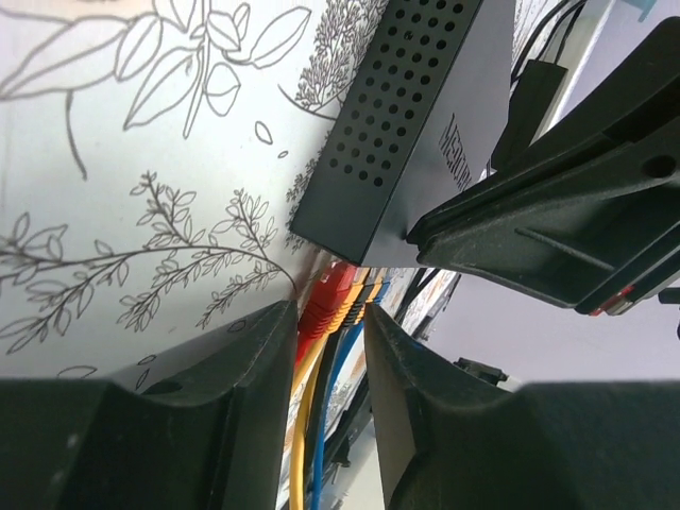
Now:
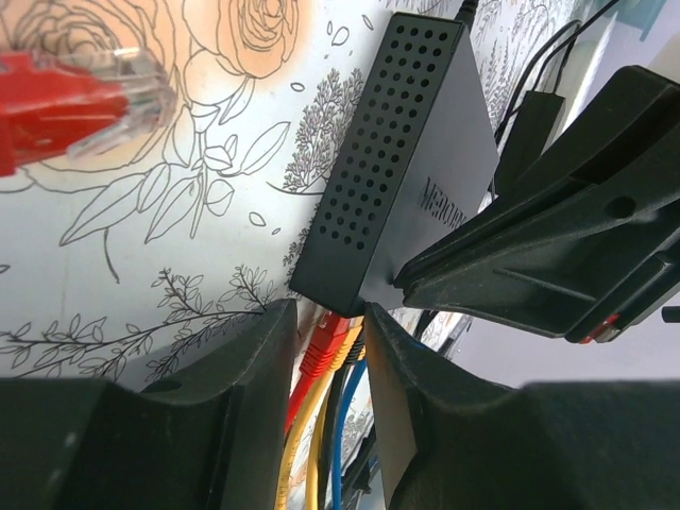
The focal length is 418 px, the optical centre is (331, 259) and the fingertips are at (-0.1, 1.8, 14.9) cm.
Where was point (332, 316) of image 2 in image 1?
[335, 270]
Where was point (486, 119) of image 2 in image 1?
[508, 63]
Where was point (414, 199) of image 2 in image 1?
[437, 137]
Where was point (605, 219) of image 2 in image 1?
[641, 178]
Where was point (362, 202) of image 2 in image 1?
[383, 131]
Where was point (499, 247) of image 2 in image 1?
[527, 202]
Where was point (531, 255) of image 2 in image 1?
[556, 215]
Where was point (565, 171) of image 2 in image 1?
[599, 127]
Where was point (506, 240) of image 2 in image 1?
[534, 196]
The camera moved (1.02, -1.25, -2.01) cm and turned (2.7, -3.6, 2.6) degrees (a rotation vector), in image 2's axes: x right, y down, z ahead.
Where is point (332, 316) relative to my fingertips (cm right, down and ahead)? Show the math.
Match in image 1: (335, 270)
Lens distortion: small
With the camera's turn undone = (335, 270) rotated by (-2.7, 3.6, -2.6) degrees = (362, 289)
Shift in x = 362 - 332 = 30 px
Pixels from centre = 362 - 331 = 31 px
Depth = (focal length * move right - pixels from centre * move ahead) / shift = (418 * 1.02 - 31 * (-2.01)) / 30 = (426.36 - (-62.31)) / 30 = 488.67 / 30 = 16.3 cm
Right of the camera = (x - centre x) * depth / focal length = (332 - 331) * 16.3 / 418 = 0.0 cm
Down from the camera = (y - centre y) * depth / focal length = (316 - 259) * 16.3 / 418 = 2.2 cm
From the fingertips = (right, down, depth) - fingertips = (0.0, 2.2, 16.3) - (-0.1, 1.8, 14.9) = (0.1, 0.4, 1.4) cm
Is that point where the fingertips would close? maybe
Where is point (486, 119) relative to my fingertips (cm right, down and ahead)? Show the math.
Match in image 1: (508, 63)
Lens distortion: small
With the camera's turn undone = (508, 63) rotated by (-2.7, 3.6, -2.6) degrees = (527, 73)
Shift in y = 73 - 119 = -46 px
Pixels from centre = 73 - 259 = -186 px
Depth = (focal length * move down - pixels from centre * move ahead) / shift = (418 * (-1.25) - (-186) * (-2.01)) / (-46) = (-522.5 - 373.86) / (-46) = -896.36 / (-46) = 19.5 cm
Right of the camera = (x - centre x) * depth / focal length = (486 - 331) * 19.5 / 418 = 7.2 cm
Down from the camera = (y - centre y) * depth / focal length = (119 - 259) * 19.5 / 418 = -6.5 cm
From the fingertips = (right, down, depth) - fingertips = (7.2, -6.5, 19.5) - (-0.1, 1.8, 14.9) = (7.3, -8.3, 4.6) cm
Is that point where the fingertips would close? no
